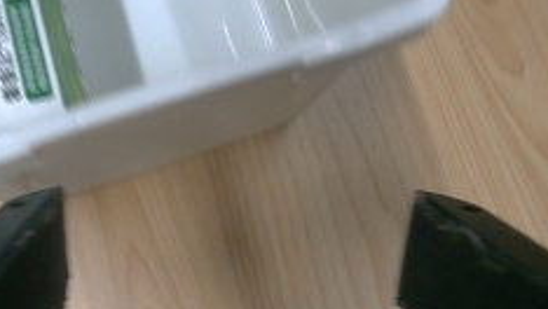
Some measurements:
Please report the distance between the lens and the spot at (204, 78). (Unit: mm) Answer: 132
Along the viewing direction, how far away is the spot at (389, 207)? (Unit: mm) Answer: 271
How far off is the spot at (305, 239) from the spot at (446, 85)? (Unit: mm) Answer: 113
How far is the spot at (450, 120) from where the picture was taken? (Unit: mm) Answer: 288
